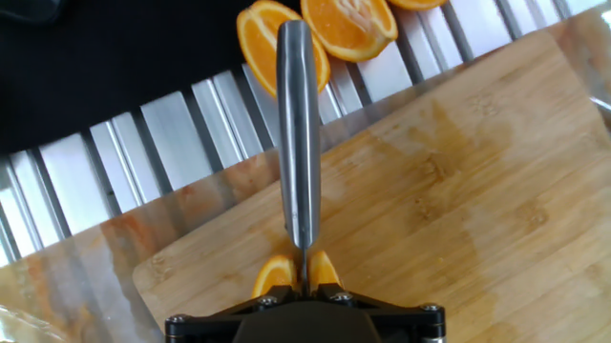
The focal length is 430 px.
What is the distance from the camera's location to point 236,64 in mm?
316

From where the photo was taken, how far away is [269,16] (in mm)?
286

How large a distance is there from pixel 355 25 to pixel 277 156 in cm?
10.6

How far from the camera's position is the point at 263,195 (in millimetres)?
298

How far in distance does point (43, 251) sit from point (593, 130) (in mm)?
399

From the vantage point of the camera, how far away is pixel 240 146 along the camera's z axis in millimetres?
316

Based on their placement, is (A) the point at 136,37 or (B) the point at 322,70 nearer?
(B) the point at 322,70

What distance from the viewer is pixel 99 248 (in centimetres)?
31.3

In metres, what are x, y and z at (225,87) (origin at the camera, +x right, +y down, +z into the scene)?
(-0.062, -0.067, 0.317)

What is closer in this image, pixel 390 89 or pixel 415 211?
pixel 415 211

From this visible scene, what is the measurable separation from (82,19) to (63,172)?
0.113 m

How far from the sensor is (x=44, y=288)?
0.313 m

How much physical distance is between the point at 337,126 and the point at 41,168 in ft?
0.716

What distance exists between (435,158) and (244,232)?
0.141m

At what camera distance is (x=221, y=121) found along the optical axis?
0.316 m

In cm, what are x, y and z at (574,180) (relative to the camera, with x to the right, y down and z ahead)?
(18.2, 0.2, 29.8)

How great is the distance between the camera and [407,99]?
314mm

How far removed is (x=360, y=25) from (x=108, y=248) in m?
0.237

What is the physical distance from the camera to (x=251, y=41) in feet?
0.954

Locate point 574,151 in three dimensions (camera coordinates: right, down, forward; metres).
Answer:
(0.183, -0.018, 0.299)
